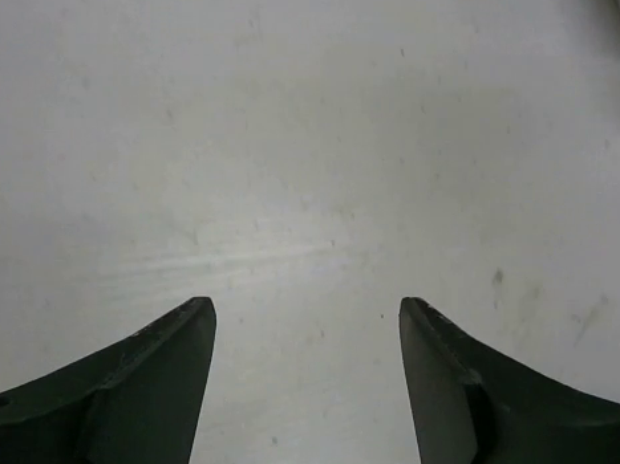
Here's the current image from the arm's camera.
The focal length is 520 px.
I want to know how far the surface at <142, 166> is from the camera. 10.0 in
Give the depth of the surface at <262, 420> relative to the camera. 9.7 in
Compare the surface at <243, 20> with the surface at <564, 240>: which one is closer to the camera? the surface at <243, 20>
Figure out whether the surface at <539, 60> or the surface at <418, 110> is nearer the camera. the surface at <418, 110>
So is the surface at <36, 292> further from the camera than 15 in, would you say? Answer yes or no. no
